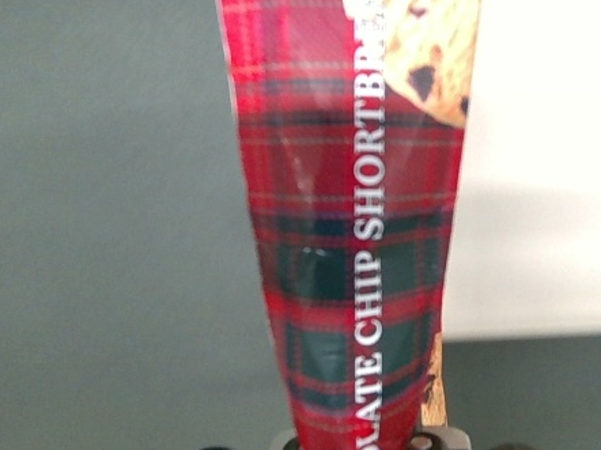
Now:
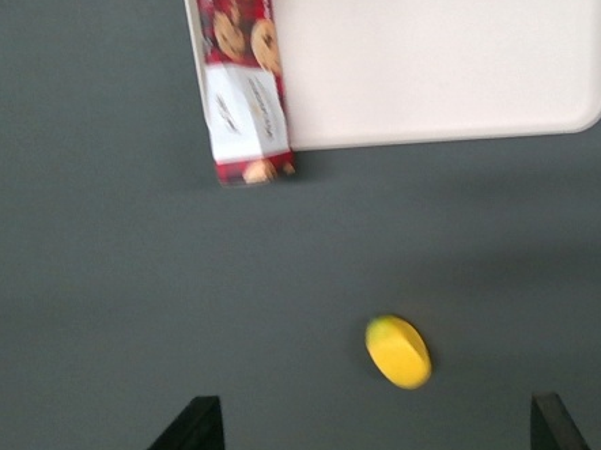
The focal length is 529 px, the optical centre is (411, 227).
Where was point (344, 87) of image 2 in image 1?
[513, 197]
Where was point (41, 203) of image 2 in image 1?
[0, 361]
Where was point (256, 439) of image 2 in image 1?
out of view
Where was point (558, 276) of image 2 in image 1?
out of view
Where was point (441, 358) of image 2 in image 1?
out of view
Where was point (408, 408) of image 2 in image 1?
out of view
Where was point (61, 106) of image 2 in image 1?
[51, 212]
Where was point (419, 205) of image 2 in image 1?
out of view
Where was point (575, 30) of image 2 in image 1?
out of view
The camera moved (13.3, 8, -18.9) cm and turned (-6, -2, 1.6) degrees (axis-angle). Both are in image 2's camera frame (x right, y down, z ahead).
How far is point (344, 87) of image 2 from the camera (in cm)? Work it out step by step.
Match in image 1: (513, 197)
Lens distortion: small
With the camera's turn undone = (513, 197) rotated by (6, 2, -1.6) degrees = (532, 137)
Shift in x = 532 − 344 = 188 px
Pixels from centre = 532 − 411 = 121 px
Depth = (focal length × move right − pixels from centre × move ahead) / shift = (529 × 13.3 − 121 × (-18.9)) / 188 = (7035.7 − (-2286.9)) / 188 = 9322.6 / 188 = 49.6 cm
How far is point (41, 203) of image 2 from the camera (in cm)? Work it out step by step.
Match in image 1: (0, 361)
Lens distortion: small
With the camera's turn undone = (0, 361) rotated by (6, 2, -1.6) degrees = (40, 311)
Shift in y = 311 − 203 = 108 px
Pixels from centre = 311 − 227 = 84 px
Depth = (focal length × move down − pixels from centre × move ahead) / shift = (529 × 8 − 84 × (-18.9)) / 108 = (4232 − (-1587.6)) / 108 = 5819.6 / 108 = 53.9 cm
